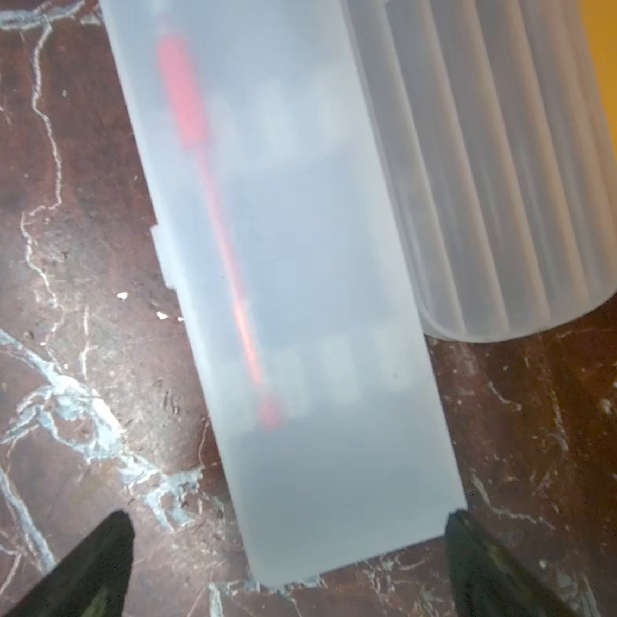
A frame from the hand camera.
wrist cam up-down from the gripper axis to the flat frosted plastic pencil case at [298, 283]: up 2in
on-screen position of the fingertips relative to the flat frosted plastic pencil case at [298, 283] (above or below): below
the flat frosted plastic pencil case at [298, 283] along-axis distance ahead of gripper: 2in
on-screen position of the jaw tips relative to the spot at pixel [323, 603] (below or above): above
